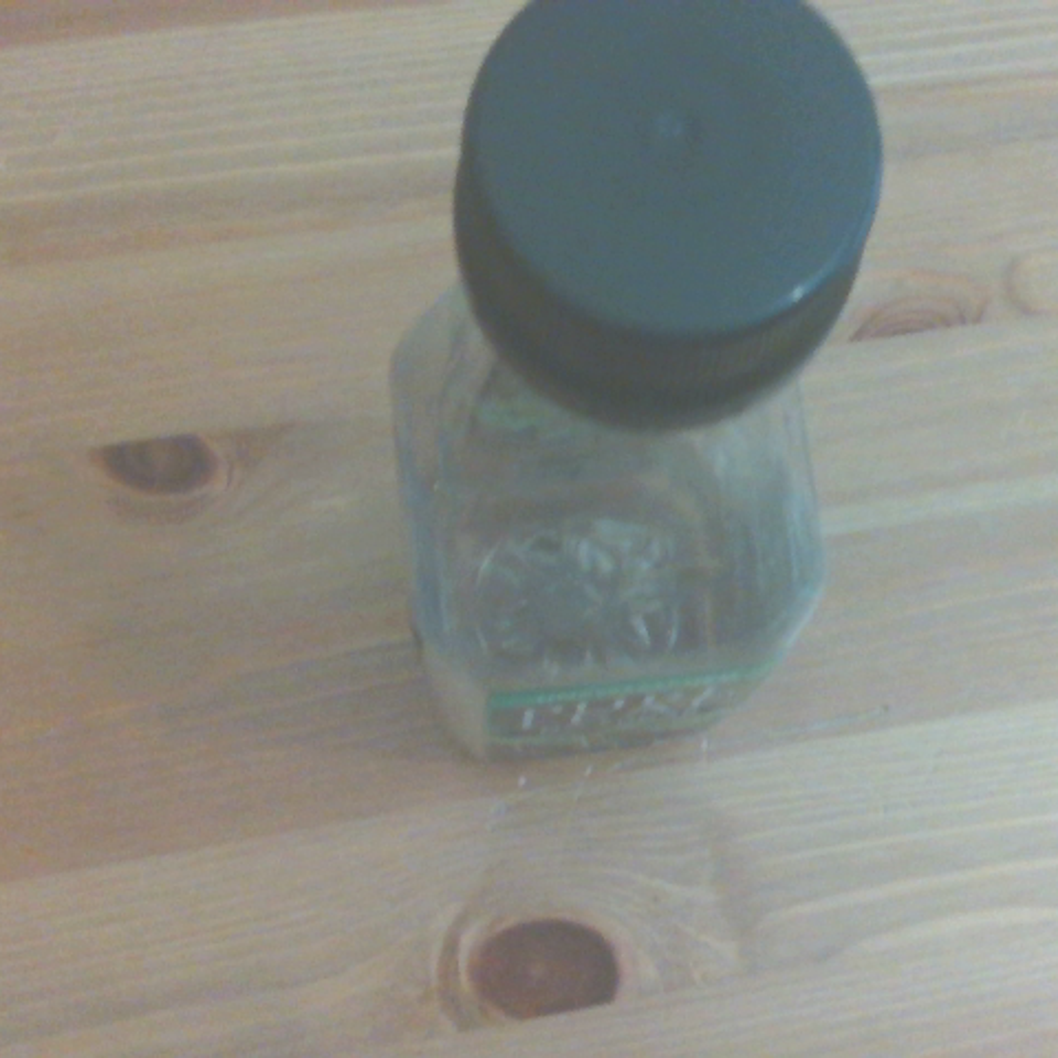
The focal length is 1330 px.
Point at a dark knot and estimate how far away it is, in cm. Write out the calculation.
Position in the image: (541, 962)
Edge pixels: (473, 980), (614, 954)
Size in pixels = √((614 - 473)² + (980 - 954)²) = 143 px
Real size ≈ 2.9 cm
Depth = focal length × real size / size in pixels = 1330 × 2.9 / 143 = 27.0 cm
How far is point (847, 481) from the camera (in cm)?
31.1
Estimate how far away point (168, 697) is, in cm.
28.6
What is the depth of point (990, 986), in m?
0.28
